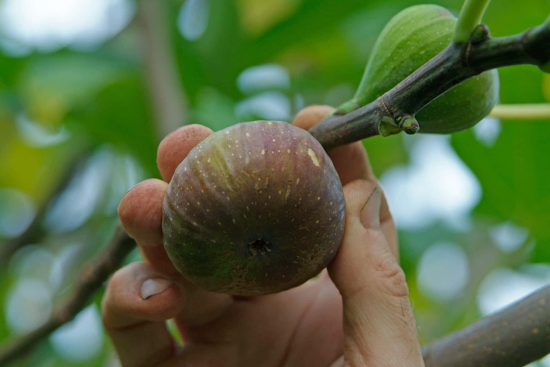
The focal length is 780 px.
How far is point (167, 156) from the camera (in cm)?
24.4
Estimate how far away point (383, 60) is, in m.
0.241
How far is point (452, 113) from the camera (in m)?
0.235
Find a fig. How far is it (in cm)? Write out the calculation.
Location: (253, 210)
Endpoints: (169, 256), (334, 167)
Apparent span = sqrt((334 - 169)^2 + (256 - 167)^2) = 187 px
Actual span: about 5.2 cm
Depth = focal length * actual span / apparent span = 780 * 5.2 / 187 = 21.7 cm
